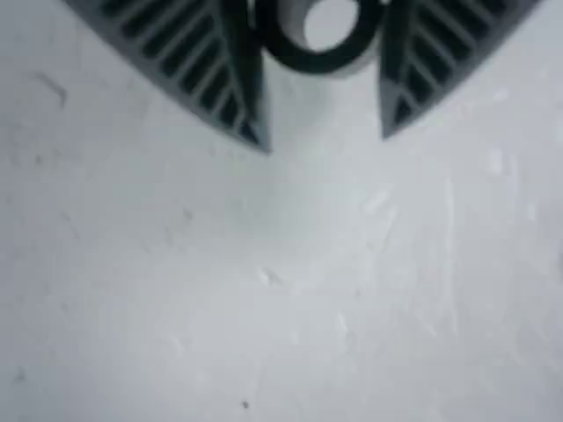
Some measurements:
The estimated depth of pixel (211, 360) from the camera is 0.178 m.
